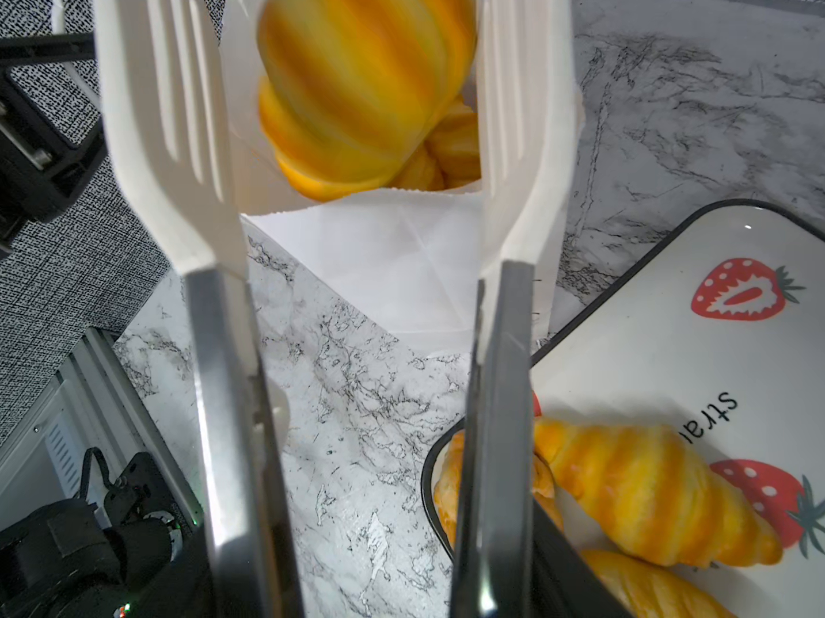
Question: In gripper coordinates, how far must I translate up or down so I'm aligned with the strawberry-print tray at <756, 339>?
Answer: 8.6 cm down

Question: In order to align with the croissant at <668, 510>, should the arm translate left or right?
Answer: right

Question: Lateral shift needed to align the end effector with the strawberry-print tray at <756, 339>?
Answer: 26.8 cm right

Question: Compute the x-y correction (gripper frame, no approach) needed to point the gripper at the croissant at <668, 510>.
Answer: 16.9 cm right; 14.4 cm down

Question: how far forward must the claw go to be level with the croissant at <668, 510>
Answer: 8.9 cm

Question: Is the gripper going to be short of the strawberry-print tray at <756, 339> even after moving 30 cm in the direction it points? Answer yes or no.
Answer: no

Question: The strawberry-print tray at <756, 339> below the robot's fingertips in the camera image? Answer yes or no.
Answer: no

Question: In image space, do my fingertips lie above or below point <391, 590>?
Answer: above

